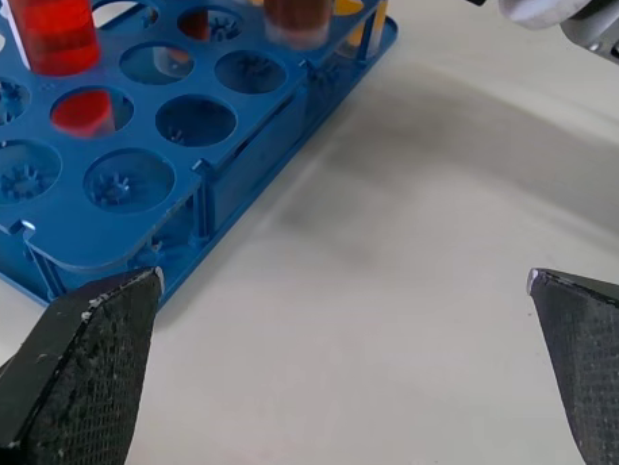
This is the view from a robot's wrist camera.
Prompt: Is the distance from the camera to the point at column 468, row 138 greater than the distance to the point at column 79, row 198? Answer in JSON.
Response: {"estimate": true}

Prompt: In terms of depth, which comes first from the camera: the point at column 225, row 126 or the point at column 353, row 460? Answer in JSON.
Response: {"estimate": "point at column 353, row 460"}

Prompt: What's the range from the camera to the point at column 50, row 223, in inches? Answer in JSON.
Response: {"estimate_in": 6.4}

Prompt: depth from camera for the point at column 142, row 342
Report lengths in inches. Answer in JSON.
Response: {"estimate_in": 3.5}

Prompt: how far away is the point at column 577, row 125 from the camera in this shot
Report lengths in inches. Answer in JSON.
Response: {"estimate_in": 11.3}

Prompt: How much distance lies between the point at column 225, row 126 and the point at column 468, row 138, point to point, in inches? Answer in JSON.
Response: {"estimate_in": 5.2}

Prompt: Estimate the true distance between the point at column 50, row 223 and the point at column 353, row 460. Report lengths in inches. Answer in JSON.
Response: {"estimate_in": 4.8}

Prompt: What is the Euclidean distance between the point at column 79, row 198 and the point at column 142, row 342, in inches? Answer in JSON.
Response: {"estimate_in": 3.7}

